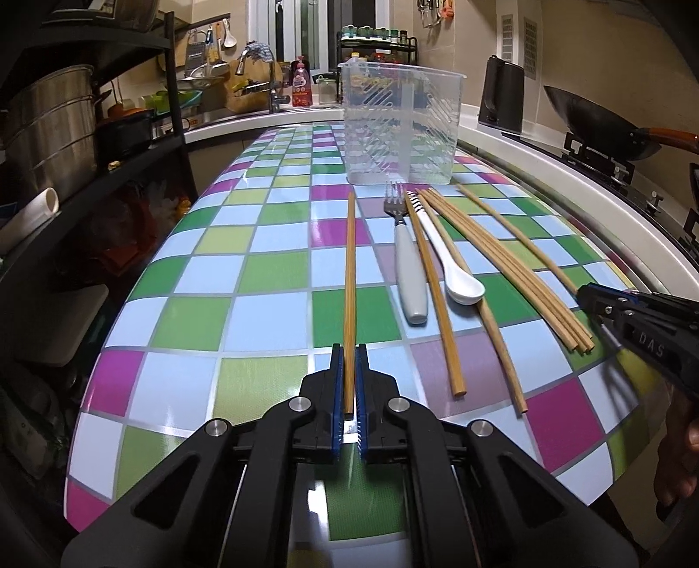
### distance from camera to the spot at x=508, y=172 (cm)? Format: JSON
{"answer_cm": 41.4}

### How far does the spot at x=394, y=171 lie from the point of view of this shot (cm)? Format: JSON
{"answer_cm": 31.3}

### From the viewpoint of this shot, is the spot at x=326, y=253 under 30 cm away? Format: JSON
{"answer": true}

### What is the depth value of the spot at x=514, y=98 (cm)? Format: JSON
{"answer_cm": 55.9}

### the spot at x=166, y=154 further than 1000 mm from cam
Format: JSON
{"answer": false}

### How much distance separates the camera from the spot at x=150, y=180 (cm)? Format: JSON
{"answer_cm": 72.5}

